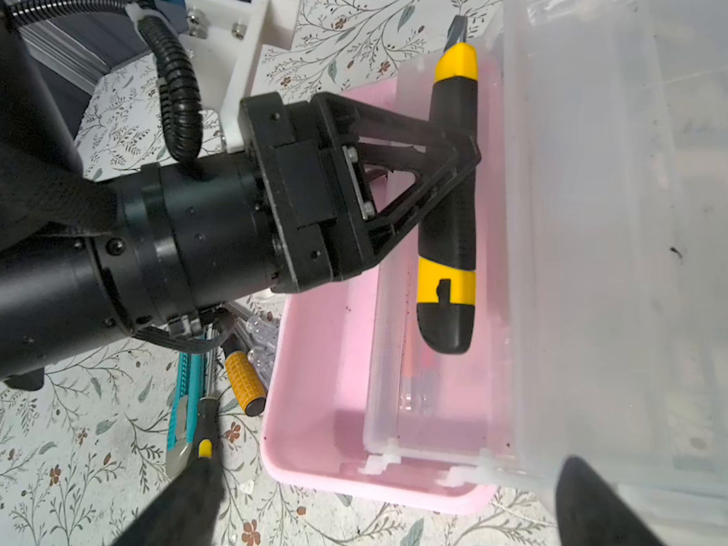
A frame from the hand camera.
Prompt: Is the gripper currently to the right of the black-and-yellow-handled screwdriver at pixel [444, 285], so that it must move left? Return a boolean.
Response: false

Prompt: if the hand moves 5 cm straight ahead, does it still fall short of the black-and-yellow-handled screwdriver at pixel [444, 285]
Return a boolean.
Response: true

